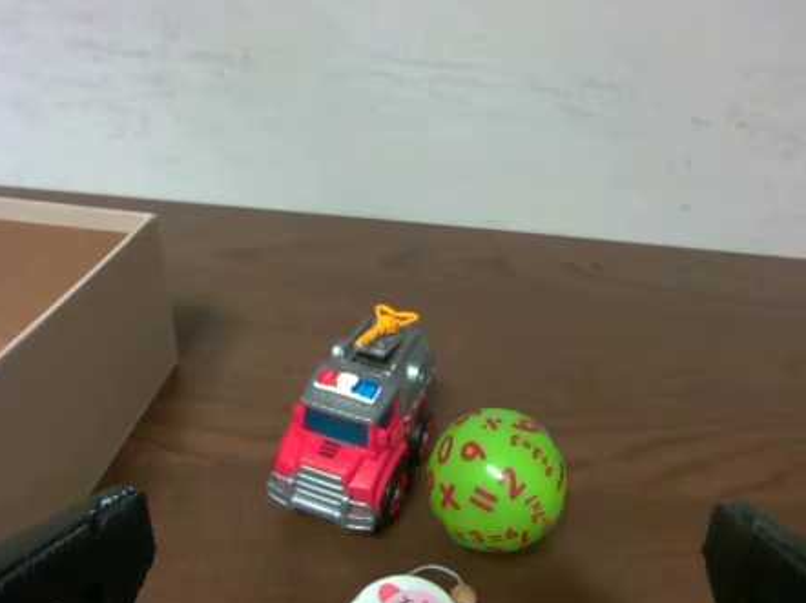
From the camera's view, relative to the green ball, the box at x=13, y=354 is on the left.
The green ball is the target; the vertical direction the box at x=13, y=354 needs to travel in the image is down.
